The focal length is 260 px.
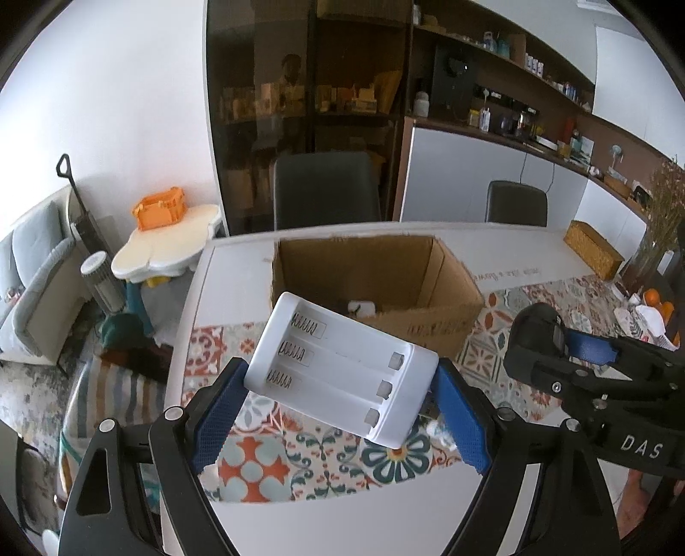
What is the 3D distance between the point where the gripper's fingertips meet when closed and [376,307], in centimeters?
32.2

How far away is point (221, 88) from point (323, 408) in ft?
4.017

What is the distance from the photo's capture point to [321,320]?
0.112 meters

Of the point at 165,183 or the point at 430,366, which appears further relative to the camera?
the point at 165,183

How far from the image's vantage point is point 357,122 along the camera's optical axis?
1.036 meters

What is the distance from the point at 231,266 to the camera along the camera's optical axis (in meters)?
0.542

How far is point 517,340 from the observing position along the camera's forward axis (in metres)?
0.122

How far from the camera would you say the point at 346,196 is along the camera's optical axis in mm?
920

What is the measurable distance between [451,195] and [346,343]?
126.1 cm

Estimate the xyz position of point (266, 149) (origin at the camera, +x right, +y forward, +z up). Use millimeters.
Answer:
(-328, 1032, 640)

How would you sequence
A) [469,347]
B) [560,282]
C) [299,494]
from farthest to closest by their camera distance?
[560,282] > [469,347] > [299,494]

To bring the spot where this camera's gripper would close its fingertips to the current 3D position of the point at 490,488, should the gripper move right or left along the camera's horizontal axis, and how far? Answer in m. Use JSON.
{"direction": "right", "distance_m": 0.038}

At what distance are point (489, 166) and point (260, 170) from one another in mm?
1113

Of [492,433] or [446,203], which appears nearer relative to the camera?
[492,433]

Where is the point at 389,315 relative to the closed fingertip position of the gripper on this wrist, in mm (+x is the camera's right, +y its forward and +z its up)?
(48, 117, 11)

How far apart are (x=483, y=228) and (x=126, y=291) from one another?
5.504 ft

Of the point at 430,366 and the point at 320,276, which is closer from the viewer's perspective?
the point at 430,366

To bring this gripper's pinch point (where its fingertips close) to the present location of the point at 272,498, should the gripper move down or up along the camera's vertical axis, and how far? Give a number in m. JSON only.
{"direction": "down", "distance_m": 0.210}

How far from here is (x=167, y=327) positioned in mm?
1279

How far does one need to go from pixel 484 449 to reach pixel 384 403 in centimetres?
4.9

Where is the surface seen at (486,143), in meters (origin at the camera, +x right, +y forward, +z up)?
(0.696, 0.964, 0.703)

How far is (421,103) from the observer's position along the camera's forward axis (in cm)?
102.3

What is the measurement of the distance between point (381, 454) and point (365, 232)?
511 millimetres

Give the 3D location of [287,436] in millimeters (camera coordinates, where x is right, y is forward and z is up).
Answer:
(-67, 295, -186)

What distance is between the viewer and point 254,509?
0.217 meters

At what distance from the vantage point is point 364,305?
1.387ft

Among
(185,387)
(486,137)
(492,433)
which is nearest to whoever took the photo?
(492,433)
